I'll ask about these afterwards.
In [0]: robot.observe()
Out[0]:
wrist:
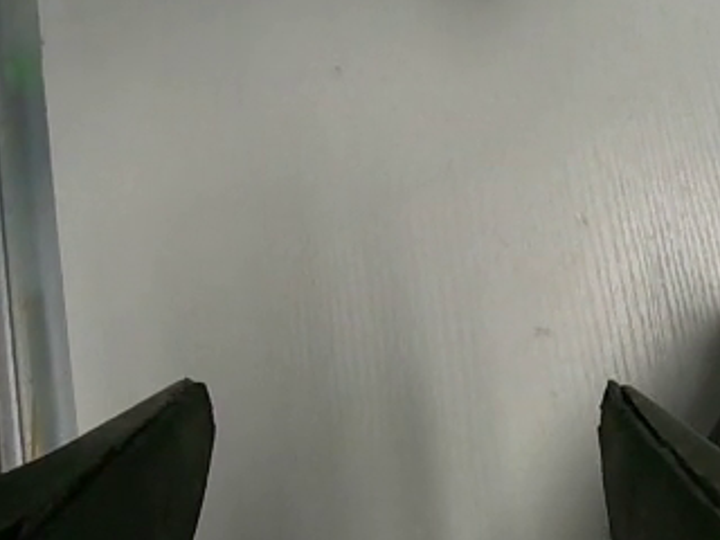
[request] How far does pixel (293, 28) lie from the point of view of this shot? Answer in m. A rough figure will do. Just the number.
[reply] 0.40
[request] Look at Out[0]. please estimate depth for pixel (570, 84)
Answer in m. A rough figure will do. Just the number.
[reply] 0.37
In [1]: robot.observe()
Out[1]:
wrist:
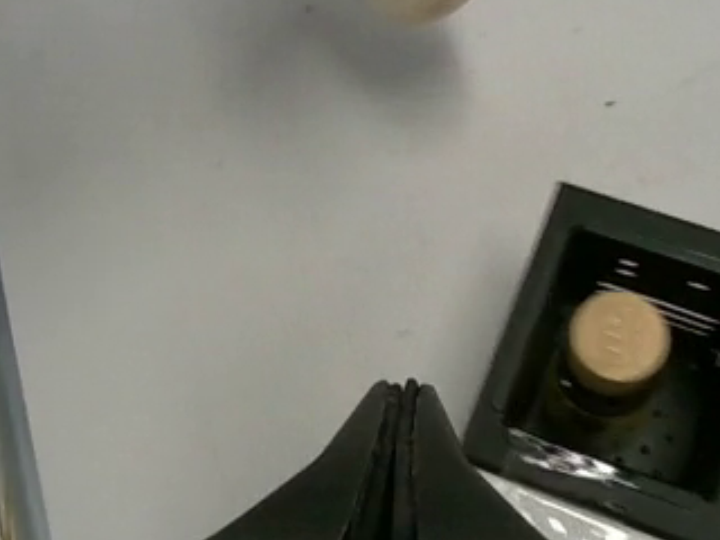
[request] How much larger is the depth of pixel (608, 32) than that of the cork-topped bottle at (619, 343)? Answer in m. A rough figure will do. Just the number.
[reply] 0.22
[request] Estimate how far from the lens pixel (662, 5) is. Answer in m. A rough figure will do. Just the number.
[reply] 0.47
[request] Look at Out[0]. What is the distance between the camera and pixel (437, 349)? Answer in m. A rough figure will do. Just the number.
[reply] 0.36
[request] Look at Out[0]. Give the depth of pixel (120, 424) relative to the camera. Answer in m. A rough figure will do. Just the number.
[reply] 0.12
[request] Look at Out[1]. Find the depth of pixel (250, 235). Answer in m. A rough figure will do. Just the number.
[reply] 0.48
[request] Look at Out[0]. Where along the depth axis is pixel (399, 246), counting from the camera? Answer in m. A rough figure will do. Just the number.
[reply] 0.37
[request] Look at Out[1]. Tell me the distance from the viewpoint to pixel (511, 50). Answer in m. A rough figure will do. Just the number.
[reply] 0.48
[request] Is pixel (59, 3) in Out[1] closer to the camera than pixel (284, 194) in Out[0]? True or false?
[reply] False.
